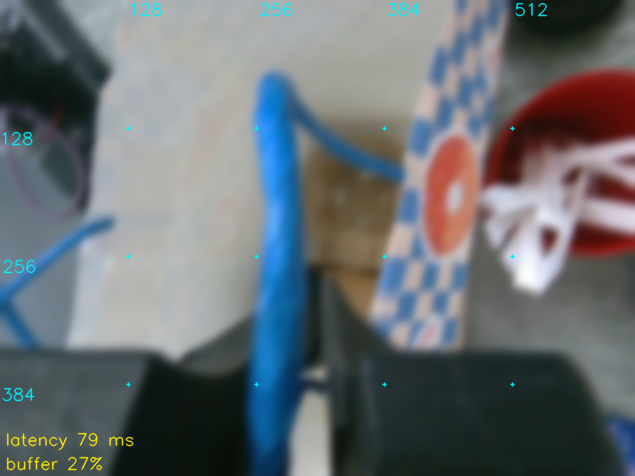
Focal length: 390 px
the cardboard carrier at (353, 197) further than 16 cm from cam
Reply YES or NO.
YES.
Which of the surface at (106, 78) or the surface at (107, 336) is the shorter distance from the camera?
The surface at (107, 336).
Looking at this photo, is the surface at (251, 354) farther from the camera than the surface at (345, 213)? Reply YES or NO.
NO.
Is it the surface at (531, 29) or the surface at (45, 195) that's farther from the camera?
The surface at (45, 195).
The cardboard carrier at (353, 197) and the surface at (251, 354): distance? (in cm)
31.8 cm.
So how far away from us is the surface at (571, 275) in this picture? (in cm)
35.8 cm.
